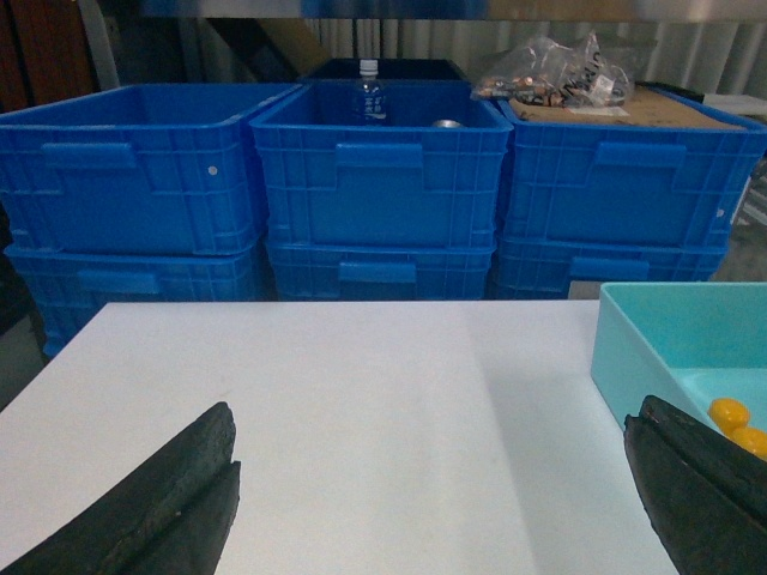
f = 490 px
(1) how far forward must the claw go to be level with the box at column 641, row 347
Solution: About 23.2 centimeters, forward only.
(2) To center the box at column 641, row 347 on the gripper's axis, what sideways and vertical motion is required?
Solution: You'd move 18.7 centimeters right and 15.7 centimeters down.
